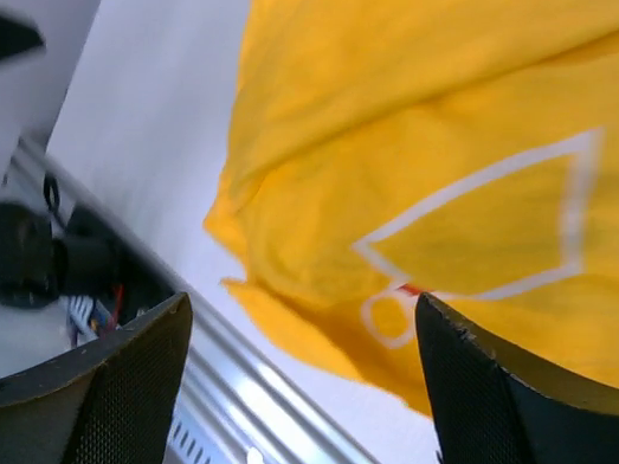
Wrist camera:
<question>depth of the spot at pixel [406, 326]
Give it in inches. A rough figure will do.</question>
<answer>12 inches</answer>
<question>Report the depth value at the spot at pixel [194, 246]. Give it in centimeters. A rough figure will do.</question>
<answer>44 centimeters</answer>
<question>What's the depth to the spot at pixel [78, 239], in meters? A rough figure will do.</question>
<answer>0.45 meters</answer>
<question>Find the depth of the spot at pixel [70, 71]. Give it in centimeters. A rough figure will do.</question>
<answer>66 centimeters</answer>
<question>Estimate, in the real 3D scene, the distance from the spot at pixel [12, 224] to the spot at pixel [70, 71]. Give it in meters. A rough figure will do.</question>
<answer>0.37 meters</answer>
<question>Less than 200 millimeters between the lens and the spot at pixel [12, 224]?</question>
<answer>No</answer>
